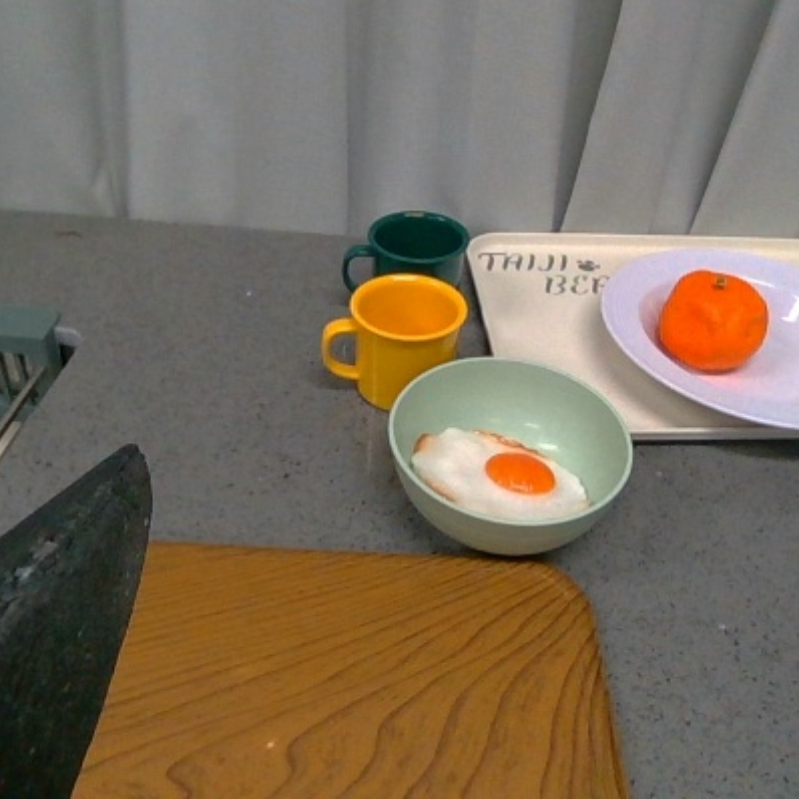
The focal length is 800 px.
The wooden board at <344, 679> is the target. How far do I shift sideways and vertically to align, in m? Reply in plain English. To aim the arm at the wooden board at <344, 679>, jog it 0.038 m to the left and 0.257 m down.
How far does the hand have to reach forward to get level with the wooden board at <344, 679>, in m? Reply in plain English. The wooden board at <344, 679> lies ahead of the gripper tips, along the gripper axis, by 0.159 m.
